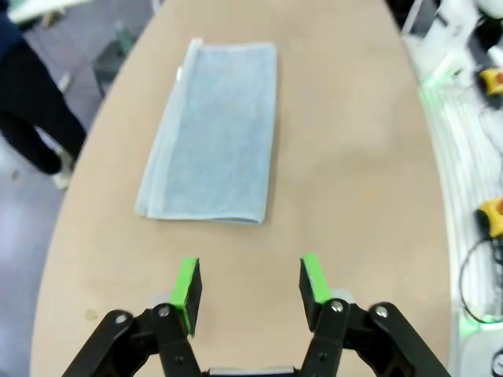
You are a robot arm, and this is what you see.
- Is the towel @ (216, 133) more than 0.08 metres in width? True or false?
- True.
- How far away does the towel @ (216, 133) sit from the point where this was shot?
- Around 426 millimetres.
